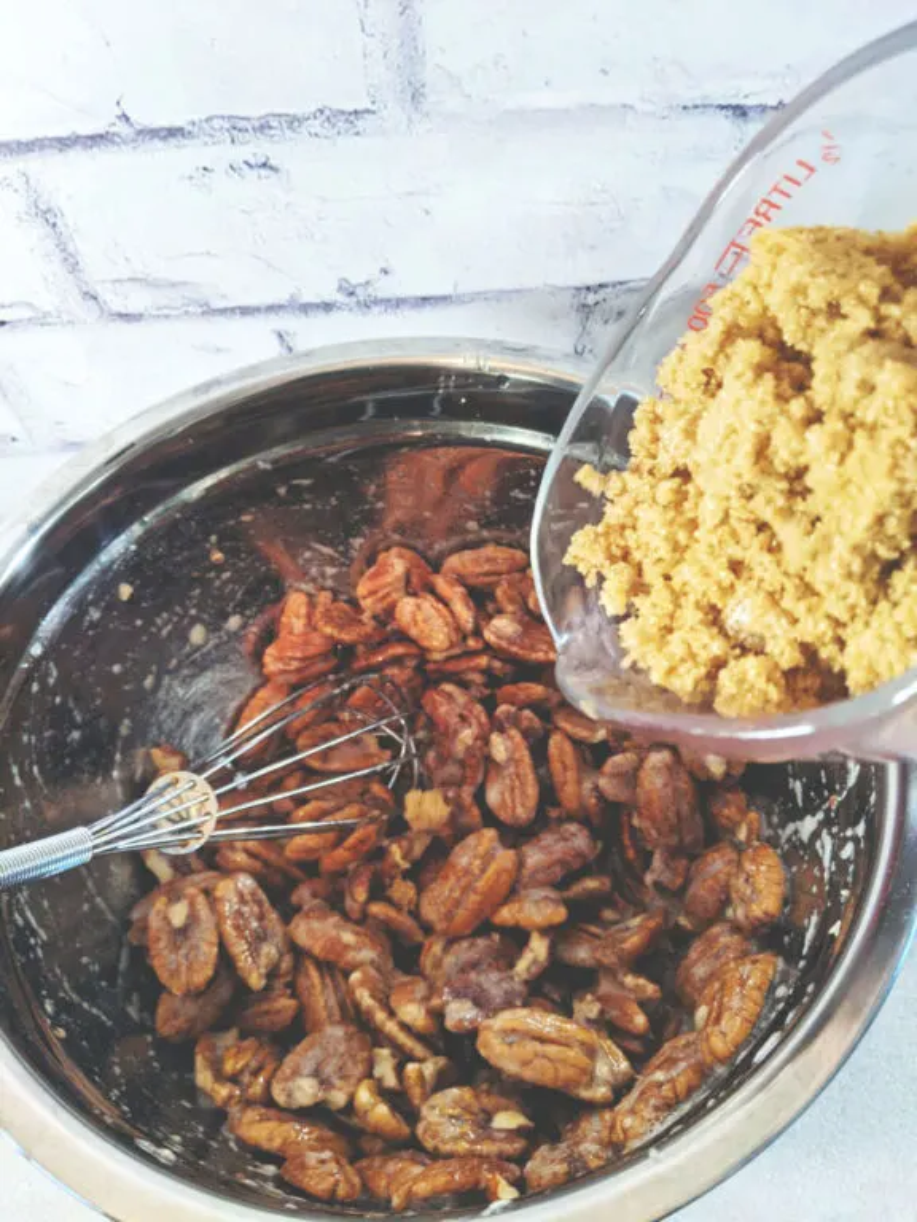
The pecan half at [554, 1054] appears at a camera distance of 11.9 inches.
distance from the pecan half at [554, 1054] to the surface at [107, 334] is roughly 7.8 inches
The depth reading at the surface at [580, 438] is 11.9 inches.
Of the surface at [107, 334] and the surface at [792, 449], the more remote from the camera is the surface at [107, 334].
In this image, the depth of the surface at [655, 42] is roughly 12.2 inches.
